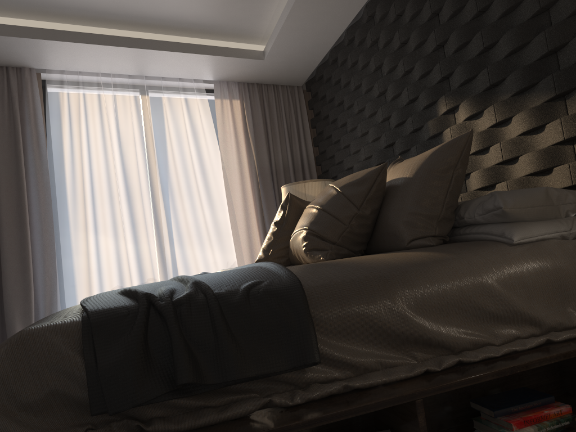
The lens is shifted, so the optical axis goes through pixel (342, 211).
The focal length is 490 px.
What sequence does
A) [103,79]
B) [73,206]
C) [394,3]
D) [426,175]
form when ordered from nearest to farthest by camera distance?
1. [426,175]
2. [394,3]
3. [73,206]
4. [103,79]

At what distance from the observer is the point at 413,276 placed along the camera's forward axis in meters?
1.56

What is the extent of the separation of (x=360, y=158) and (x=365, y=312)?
9.29 ft

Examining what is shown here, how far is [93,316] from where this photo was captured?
1.22 m

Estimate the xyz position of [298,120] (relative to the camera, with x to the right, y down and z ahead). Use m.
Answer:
(-0.46, -0.96, 5.24)

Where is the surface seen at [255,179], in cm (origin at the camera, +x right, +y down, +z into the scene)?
(-85, -31, 483)

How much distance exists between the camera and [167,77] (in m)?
4.64

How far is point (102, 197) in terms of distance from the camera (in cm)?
420

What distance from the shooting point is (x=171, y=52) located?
4.12m

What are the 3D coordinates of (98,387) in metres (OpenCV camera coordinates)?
(-0.57, 0.41, 1.15)

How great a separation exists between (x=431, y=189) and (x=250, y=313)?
1045 mm

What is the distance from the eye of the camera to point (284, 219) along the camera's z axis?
100 inches

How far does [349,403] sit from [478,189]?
1.76 metres

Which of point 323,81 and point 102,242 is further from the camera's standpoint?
point 323,81

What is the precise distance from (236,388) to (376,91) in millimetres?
2843

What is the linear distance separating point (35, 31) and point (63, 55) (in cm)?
31

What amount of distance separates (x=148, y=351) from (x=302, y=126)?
4202 millimetres

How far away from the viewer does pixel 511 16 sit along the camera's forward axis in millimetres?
2404

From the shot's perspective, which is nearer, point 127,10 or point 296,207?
point 296,207

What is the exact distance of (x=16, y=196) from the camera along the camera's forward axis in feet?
12.5

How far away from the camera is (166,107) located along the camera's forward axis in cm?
463

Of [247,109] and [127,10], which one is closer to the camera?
[127,10]

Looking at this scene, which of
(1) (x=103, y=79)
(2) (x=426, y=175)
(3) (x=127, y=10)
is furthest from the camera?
(1) (x=103, y=79)
